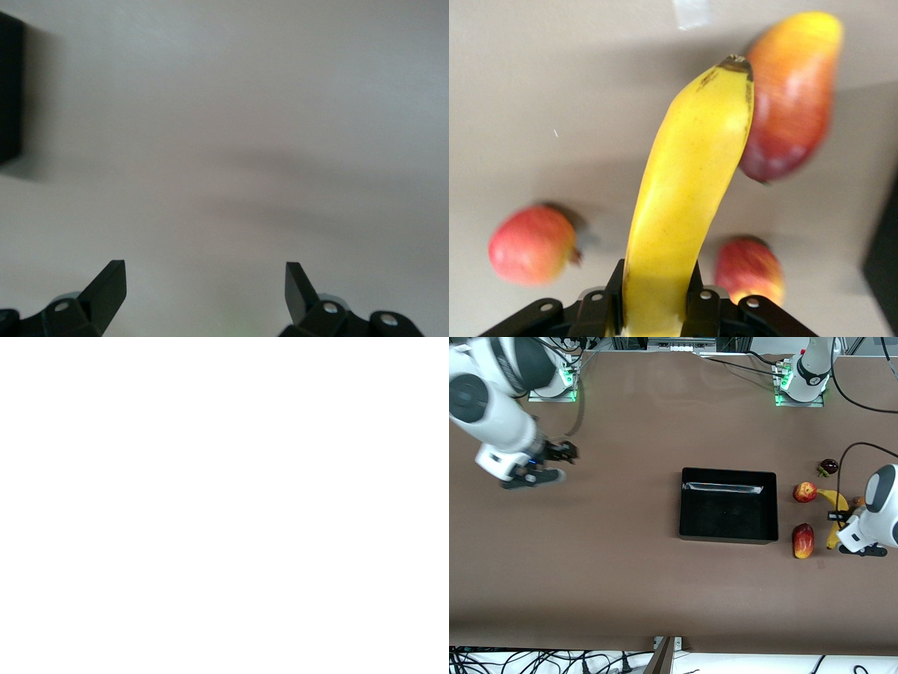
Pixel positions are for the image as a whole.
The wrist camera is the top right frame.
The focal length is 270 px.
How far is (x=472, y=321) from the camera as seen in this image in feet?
1.428

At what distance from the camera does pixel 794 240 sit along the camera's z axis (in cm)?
29.8

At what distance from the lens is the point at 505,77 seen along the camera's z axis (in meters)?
0.234

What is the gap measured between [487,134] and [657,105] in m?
0.173

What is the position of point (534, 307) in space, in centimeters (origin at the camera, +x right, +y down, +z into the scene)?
(-5.6, 5.4, 10.8)

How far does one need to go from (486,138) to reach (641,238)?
9.34 inches

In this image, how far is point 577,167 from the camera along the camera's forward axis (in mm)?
274

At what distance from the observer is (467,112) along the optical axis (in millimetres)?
254

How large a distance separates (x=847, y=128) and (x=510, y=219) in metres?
0.324

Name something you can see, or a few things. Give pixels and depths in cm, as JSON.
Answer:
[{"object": "banana", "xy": [685, 204], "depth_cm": 11.0}]

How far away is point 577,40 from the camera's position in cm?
21.5

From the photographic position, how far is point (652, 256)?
0.115m

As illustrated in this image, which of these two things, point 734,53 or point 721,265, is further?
point 721,265

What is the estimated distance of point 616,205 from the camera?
0.294m

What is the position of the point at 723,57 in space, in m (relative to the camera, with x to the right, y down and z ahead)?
(0.037, -0.089, 0.212)

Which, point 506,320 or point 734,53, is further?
point 734,53

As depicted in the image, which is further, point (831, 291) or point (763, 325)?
point (831, 291)

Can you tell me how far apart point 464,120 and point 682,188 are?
0.855 feet
